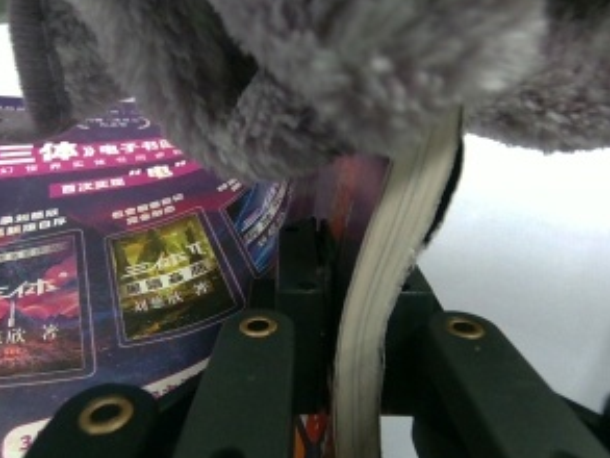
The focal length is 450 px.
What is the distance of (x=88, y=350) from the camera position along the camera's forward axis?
14.1 centimetres

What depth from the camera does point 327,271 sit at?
0.089 metres

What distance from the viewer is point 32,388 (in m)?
0.129

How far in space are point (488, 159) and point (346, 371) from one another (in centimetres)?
25.6

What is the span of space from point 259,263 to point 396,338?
0.100 metres

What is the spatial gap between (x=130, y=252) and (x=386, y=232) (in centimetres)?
13.0

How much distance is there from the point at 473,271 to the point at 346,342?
0.481ft

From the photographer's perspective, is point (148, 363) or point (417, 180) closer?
point (417, 180)

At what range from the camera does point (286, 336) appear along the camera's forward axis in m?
0.071

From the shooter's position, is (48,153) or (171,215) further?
(48,153)

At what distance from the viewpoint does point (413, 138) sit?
0.062m

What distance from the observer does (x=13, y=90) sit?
27.5 cm

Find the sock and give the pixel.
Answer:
(317, 65)

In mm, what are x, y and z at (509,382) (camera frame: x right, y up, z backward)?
(27, -21, -61)

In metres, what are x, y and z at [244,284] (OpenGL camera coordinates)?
(-0.022, -0.020, -0.166)

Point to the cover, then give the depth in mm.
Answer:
(44, 284), 157 mm

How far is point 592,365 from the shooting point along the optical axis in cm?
16.9

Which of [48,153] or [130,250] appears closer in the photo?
[130,250]

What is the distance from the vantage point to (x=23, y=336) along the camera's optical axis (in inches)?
5.57
